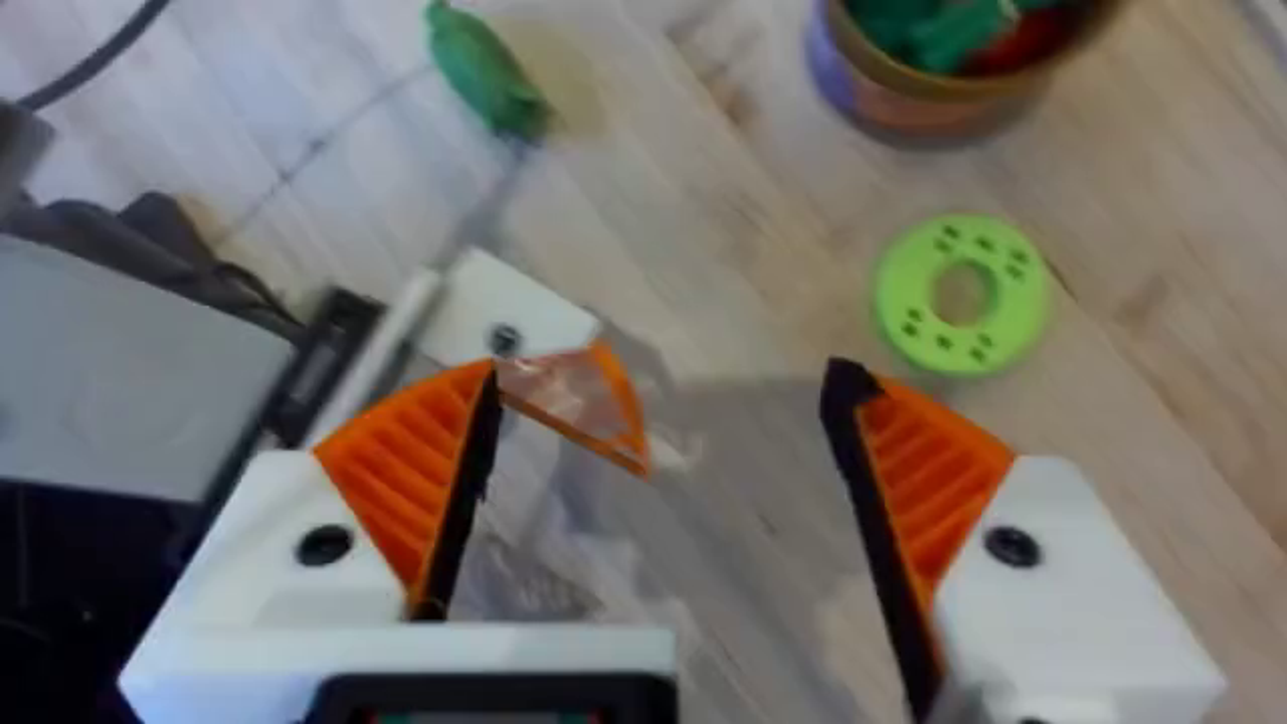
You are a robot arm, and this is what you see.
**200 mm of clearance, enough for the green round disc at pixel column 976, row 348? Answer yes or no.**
yes

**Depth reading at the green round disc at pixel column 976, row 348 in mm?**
391

